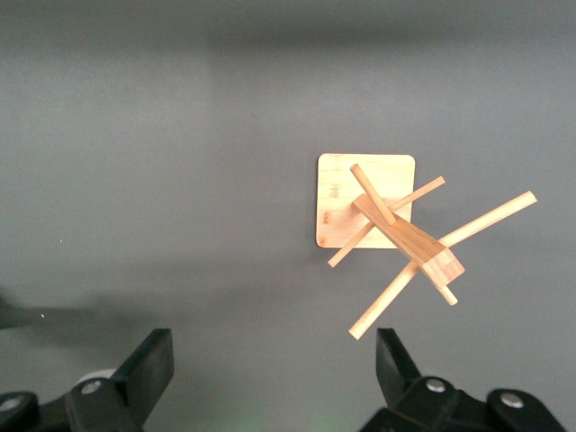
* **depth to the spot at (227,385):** 0.669 m.
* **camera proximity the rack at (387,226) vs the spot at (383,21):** The rack at (387,226).
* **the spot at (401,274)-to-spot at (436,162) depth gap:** 0.294 m.
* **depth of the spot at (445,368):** 0.660 m.
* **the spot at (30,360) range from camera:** 0.658 m.
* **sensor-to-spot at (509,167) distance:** 0.590 m.
